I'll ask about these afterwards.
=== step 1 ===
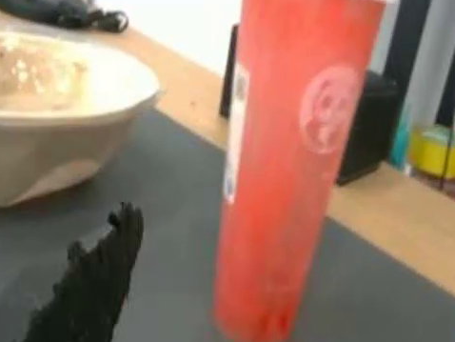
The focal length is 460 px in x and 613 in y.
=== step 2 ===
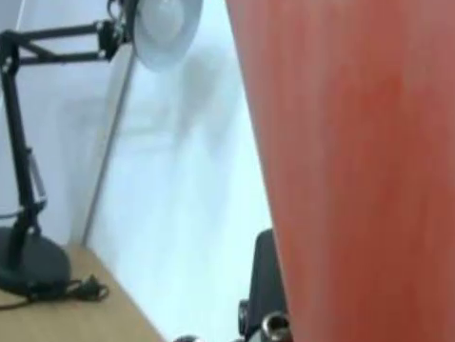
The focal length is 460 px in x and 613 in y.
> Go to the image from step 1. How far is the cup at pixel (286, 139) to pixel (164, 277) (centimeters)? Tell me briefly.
The cup at pixel (286, 139) and pixel (164, 277) are 15.9 cm apart.
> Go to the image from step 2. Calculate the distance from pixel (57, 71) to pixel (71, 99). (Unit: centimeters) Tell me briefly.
The straight-line distance between pixel (57, 71) and pixel (71, 99) is 7.0 cm.
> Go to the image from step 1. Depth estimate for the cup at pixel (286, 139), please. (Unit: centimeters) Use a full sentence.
Relative to the camera, the cup at pixel (286, 139) sits at a depth of 24.6 cm.
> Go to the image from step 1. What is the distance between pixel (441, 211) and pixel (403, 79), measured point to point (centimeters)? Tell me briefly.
The distance separating pixel (441, 211) and pixel (403, 79) is roughly 25.3 cm.
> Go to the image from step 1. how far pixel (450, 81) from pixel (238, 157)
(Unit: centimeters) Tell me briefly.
Between pixel (450, 81) and pixel (238, 157), the distance is 110.1 cm.
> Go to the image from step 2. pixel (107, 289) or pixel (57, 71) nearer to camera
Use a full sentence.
Of pixel (57, 71) and pixel (107, 289), the one nearer the lens is pixel (107, 289).
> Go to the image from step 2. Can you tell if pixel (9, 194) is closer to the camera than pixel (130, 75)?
no
